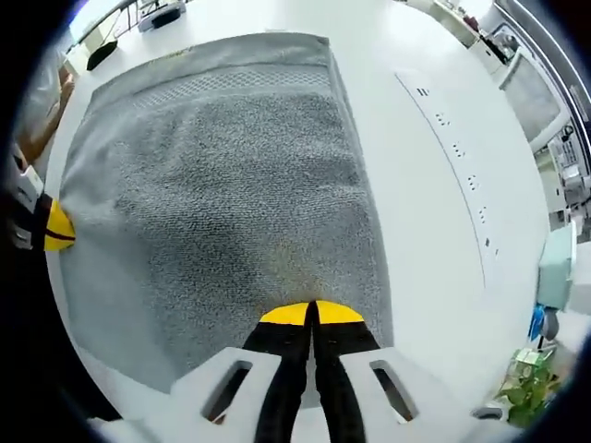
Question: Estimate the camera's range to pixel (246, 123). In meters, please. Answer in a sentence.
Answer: It's roughly 0.126 m from the lens.

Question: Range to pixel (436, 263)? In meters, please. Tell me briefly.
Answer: 0.136 m or so.

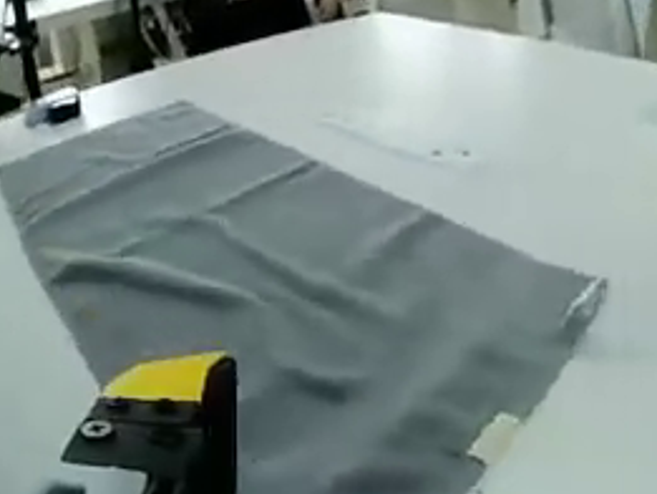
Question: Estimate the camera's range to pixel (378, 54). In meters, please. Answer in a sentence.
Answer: It's roughly 0.980 m from the lens.

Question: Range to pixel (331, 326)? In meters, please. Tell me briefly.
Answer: 0.392 m or so.

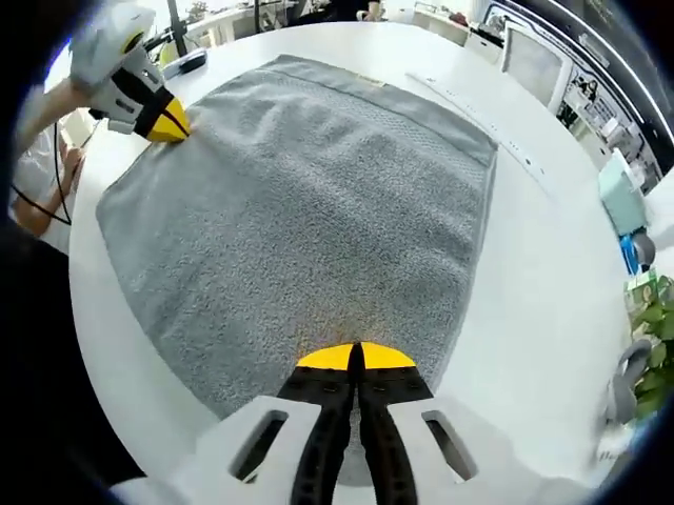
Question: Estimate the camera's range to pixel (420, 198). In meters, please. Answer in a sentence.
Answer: It's roughly 0.157 m from the lens.

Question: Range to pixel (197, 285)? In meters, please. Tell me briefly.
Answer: 0.114 m or so.

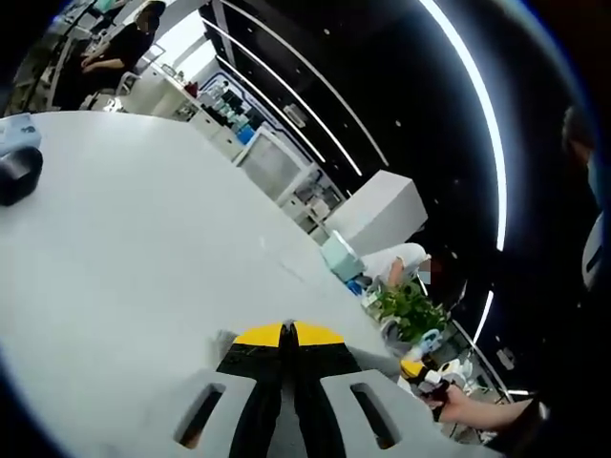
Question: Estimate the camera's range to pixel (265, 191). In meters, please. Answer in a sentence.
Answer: It's roughly 1.191 m from the lens.

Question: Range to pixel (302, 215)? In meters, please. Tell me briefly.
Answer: 2.935 m or so.

